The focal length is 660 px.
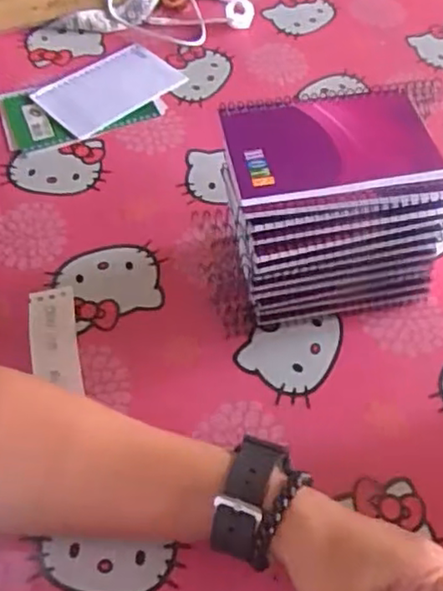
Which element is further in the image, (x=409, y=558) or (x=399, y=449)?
(x=399, y=449)

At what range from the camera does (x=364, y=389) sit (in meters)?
0.456

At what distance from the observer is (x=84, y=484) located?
363 mm

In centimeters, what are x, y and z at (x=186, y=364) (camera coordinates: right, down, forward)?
(-2.4, 4.8, 47.2)

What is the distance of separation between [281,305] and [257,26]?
0.378 meters

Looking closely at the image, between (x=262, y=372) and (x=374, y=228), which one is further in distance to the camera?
(x=262, y=372)

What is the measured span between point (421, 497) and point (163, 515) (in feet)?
0.532

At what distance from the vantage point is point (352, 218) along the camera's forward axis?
1.334 feet

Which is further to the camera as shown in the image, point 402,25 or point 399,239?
point 402,25

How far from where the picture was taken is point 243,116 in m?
0.422

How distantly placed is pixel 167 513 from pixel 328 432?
0.126m

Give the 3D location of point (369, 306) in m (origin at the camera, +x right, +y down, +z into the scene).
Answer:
(0.110, 0.008, 0.487)

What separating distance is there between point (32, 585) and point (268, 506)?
0.150 meters

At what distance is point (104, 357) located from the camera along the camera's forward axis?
474 millimetres

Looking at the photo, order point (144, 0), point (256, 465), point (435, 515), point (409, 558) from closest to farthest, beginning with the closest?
point (409, 558) → point (256, 465) → point (435, 515) → point (144, 0)

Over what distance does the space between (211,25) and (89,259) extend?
325 millimetres

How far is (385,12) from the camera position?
28.09 inches

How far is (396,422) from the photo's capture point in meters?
0.440

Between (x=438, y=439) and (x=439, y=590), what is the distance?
0.436 ft

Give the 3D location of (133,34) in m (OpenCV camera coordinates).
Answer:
(-0.093, -0.274, 0.685)

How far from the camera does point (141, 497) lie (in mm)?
360

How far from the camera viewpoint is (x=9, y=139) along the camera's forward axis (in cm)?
60.4

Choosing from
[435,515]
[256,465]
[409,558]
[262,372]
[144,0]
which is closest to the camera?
[409,558]
